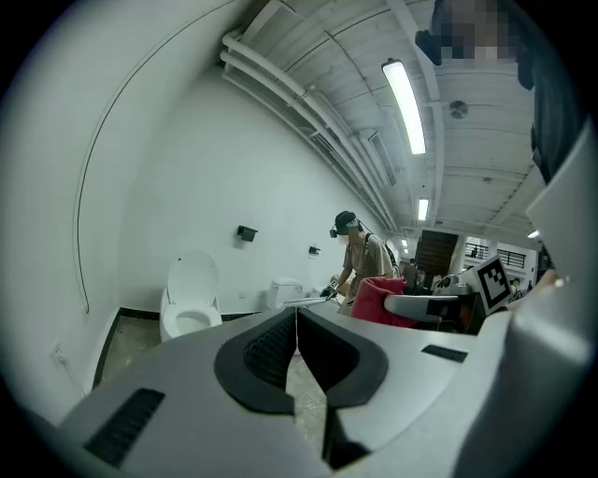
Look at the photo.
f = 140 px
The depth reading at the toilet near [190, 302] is 0.8 m.
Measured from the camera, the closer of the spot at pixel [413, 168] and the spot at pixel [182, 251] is the spot at pixel [182, 251].
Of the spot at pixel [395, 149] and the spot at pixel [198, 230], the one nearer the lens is the spot at pixel [198, 230].
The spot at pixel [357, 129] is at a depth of 1.6 m.
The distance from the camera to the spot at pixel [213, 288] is 0.9 m.
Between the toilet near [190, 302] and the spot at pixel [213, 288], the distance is 0.2 m.
